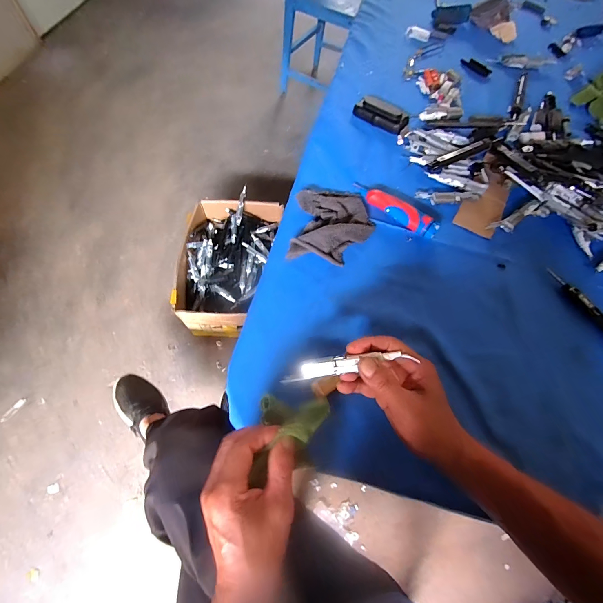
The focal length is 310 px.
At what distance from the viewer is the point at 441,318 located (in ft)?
1.449

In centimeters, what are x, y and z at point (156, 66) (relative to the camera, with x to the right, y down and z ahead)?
(-73.8, -119.1, 158.5)

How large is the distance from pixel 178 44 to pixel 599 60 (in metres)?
1.989

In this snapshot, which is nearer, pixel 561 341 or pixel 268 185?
pixel 561 341

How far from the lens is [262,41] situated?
75.17 inches

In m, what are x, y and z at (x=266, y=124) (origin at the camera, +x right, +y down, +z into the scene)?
(-0.165, -0.837, 1.475)

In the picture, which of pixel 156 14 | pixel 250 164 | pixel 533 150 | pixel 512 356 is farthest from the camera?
pixel 156 14

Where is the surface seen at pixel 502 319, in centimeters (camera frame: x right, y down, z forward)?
(28.7, 2.6, 44.5)

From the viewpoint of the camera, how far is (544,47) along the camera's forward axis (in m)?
0.740

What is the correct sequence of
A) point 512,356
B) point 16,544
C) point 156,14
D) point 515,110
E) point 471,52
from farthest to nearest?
1. point 156,14
2. point 16,544
3. point 471,52
4. point 515,110
5. point 512,356

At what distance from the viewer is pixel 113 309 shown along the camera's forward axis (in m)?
1.109

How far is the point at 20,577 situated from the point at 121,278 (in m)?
0.868

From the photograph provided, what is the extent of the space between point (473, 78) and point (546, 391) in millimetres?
687

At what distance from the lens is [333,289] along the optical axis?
46.4 centimetres

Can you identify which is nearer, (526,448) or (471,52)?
(526,448)

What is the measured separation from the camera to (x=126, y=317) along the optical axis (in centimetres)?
109.7

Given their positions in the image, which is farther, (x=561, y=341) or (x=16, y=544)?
(x=16, y=544)

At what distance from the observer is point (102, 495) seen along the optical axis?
883 millimetres

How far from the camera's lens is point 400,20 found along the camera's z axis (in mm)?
807

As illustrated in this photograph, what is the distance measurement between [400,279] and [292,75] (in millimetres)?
1528

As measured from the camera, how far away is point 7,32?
155.8cm

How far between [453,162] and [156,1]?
2454 mm

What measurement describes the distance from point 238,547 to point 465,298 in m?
0.411
